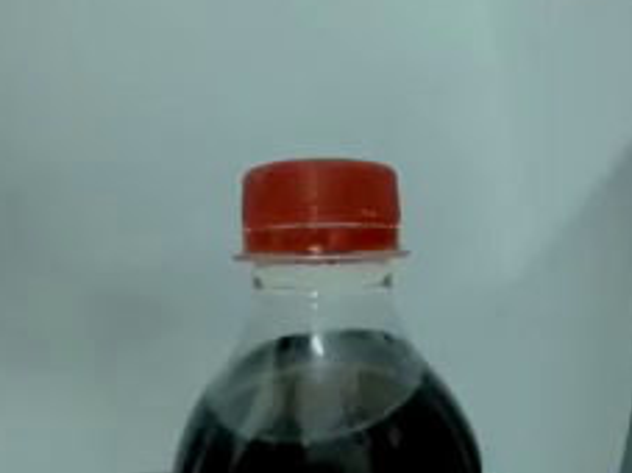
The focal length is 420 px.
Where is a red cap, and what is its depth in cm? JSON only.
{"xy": [299, 207], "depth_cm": 6.6}
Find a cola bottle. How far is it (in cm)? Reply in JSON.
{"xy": [329, 466], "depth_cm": 5.9}
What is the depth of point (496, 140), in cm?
40.2
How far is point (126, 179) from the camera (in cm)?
24.8
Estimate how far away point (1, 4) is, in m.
0.182
